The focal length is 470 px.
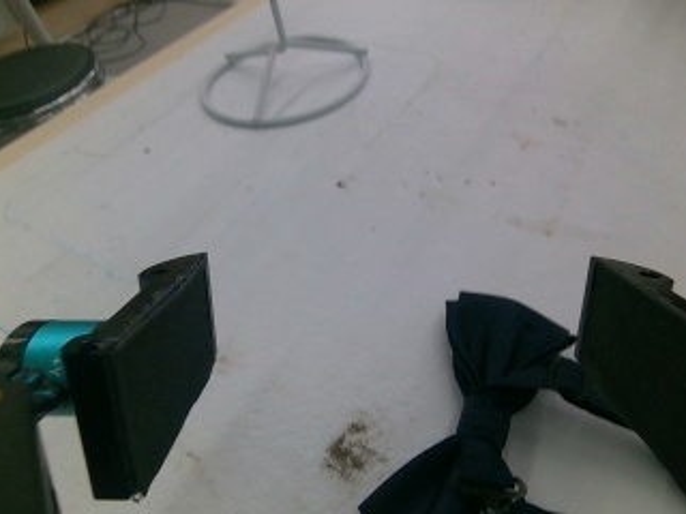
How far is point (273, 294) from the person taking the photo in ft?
0.76

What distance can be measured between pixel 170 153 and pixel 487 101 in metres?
0.23

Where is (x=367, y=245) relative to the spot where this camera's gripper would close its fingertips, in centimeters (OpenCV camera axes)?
(0.1, -1.2, 13.3)

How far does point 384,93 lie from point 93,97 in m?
0.29

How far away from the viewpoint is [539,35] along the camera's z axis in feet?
1.23

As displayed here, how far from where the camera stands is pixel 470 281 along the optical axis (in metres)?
0.22

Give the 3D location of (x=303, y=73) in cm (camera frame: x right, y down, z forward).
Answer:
(-3.3, -15.2, 38.2)

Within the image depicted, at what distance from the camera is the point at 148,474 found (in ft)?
0.23

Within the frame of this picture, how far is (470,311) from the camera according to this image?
198 mm

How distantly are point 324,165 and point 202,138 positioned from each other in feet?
0.34

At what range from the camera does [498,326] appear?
18.9 centimetres

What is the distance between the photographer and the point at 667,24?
14.15 inches

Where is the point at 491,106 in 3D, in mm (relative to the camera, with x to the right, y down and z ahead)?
(102, -104, 316)

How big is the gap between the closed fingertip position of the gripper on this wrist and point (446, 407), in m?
0.09

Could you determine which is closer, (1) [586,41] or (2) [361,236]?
(2) [361,236]

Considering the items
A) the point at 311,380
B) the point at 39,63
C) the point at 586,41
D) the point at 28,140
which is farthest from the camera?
the point at 39,63

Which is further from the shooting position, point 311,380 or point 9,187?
point 9,187

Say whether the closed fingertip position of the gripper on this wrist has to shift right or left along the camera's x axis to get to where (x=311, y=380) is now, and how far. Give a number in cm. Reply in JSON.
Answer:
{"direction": "left", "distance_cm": 2.5}

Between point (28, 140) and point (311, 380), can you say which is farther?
point (28, 140)

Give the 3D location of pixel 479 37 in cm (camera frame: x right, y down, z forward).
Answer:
(11.4, -18.4, 38.4)

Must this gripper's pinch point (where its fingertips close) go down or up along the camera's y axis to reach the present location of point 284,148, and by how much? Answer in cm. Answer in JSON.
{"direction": "up", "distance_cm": 8.0}

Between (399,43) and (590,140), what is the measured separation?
19.1 cm

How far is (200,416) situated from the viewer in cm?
19.4

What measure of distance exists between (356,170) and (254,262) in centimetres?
8.9

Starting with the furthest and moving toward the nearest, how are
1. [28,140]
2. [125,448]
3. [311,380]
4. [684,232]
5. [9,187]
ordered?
[28,140] > [9,187] > [684,232] > [311,380] > [125,448]

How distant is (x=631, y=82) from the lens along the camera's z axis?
31.4 centimetres

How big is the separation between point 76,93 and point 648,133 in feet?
3.49
